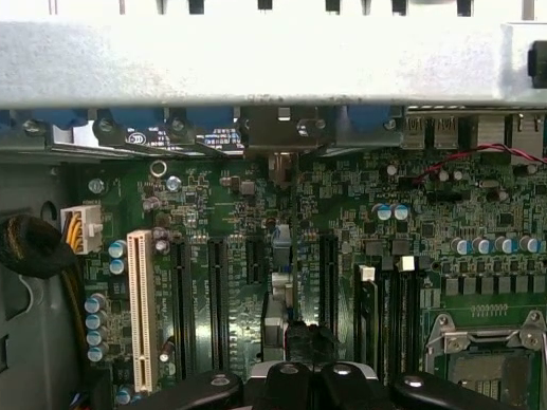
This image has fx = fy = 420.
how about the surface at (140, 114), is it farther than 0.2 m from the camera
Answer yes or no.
No
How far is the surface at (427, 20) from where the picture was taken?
0.078 m
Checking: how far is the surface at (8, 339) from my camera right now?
0.179 m
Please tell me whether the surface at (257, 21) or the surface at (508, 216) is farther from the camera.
The surface at (508, 216)
